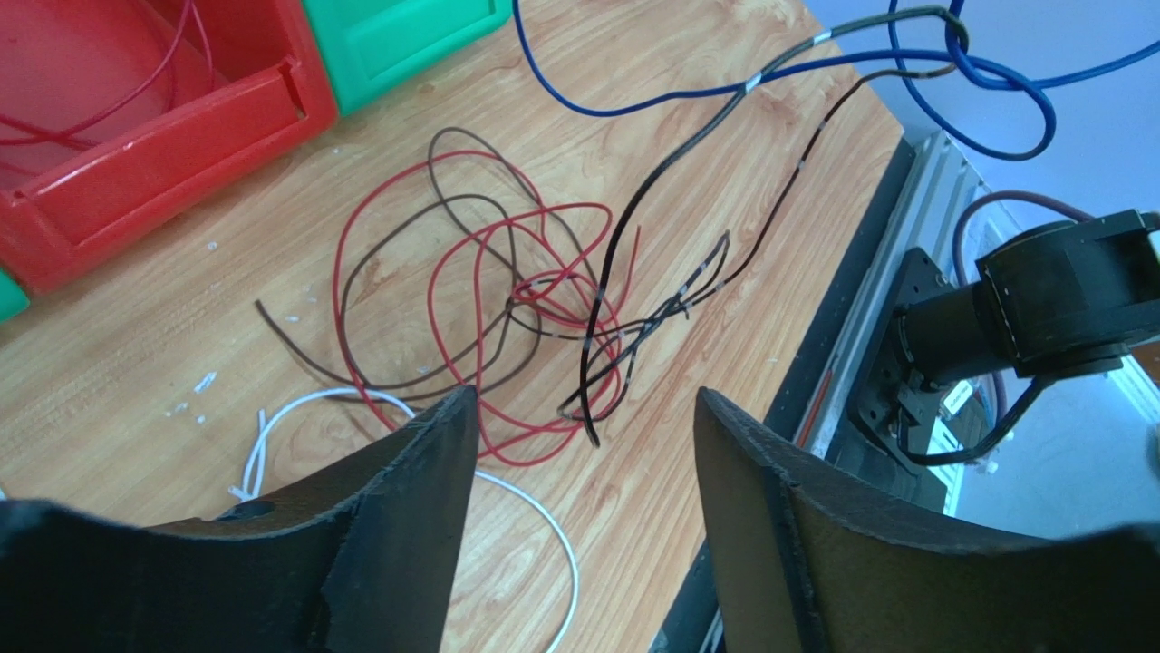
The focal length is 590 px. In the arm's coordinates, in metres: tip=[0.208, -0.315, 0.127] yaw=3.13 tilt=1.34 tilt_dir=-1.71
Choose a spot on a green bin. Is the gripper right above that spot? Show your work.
Green bin: pixel (384, 39)
Spot straight below the gripper: (450, 481)
Gap right in the image ≈ -0.063 m
Gap up in the image ≈ 0.167 m
Image right, in the arm's axes = (cos(yaw), sin(yaw)) = (cos(3.13), sin(3.13)) = (-1.000, 0.012)
Image up, in the arm's axes = (-sin(yaw), cos(yaw)) = (-0.012, -1.000)
Move = gap right × image right + gap up × image up = -0.063 × (-1.000, 0.012) + 0.167 × (-0.012, -1.000) = (0.061, -0.168) m
New position = tip + move = (0.208, -0.315) + (0.061, -0.168) = (0.269, -0.483) m
Distance to move = √(0.061² + (-0.168)²) = 0.179 m
Lined up (within 0.02 m)? 0.179 ≥ 0.02, so no
